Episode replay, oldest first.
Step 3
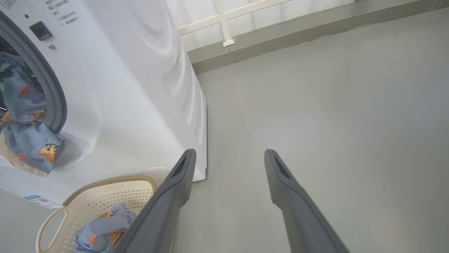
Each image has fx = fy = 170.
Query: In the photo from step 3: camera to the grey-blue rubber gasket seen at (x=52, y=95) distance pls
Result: 29.5 centimeters
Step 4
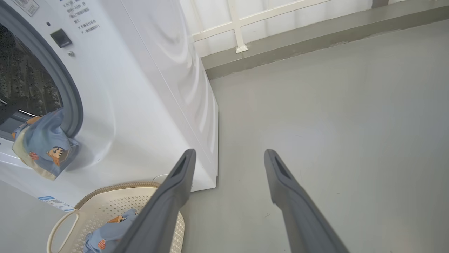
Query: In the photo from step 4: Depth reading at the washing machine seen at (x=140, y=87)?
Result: 27.3 centimeters
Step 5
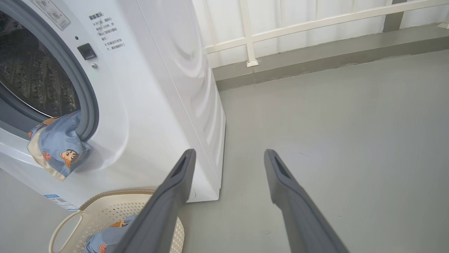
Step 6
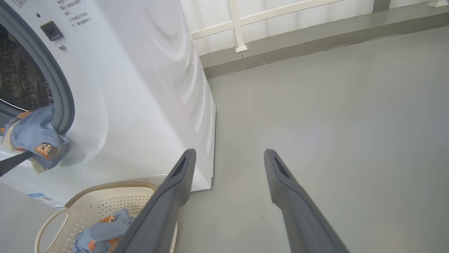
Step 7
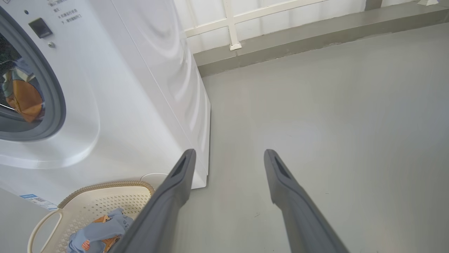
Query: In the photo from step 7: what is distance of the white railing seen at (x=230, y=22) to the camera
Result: 93.3 centimeters
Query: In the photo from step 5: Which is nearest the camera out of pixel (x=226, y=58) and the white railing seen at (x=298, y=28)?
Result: the white railing seen at (x=298, y=28)
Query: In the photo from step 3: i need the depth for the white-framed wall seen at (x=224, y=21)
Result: 95.3 centimeters
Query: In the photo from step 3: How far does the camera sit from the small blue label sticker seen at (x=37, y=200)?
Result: 50.4 centimeters
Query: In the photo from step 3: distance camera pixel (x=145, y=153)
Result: 39.5 centimeters
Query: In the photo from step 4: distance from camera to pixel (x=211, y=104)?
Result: 64.9 centimeters
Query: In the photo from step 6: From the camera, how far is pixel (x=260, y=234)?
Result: 37.8 centimeters
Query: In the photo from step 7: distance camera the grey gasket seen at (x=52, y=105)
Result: 29.8 centimeters
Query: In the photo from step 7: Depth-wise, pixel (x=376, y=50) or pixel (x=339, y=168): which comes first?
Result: pixel (x=339, y=168)
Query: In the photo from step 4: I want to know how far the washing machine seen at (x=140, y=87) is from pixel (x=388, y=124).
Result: 64.3 centimeters
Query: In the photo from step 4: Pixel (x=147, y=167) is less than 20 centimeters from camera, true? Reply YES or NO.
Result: NO
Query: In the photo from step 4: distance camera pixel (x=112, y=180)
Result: 44.5 centimeters
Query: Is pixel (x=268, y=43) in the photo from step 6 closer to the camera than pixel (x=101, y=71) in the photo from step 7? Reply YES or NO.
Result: NO
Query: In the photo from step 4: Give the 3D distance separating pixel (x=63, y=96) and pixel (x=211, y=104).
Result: 42.8 centimeters
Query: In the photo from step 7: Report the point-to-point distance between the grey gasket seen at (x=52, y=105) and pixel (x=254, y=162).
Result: 47.5 centimeters
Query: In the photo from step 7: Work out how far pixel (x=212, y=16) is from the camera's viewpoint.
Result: 94.9 centimeters
